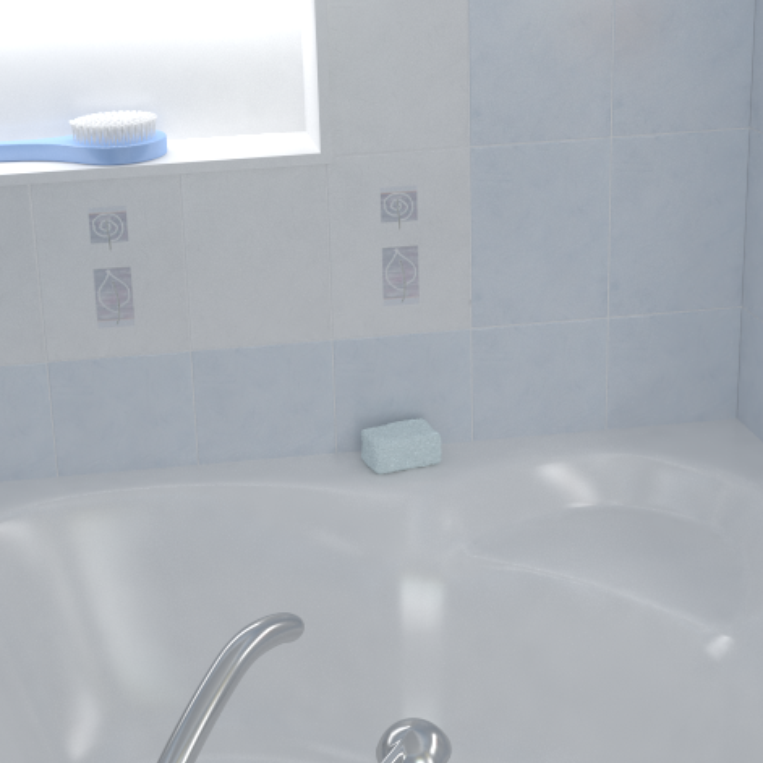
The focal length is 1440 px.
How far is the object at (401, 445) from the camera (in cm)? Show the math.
Opposite edges: (361, 453), (441, 438)
True size ~ 14.5 cm
Size in pixels = sqrt((441 - 361)**2 + (453 - 438)**2) = 81 px
Depth = focal length * true size / size in pixels = 1440 * 14.5 / 81 = 257.8 cm
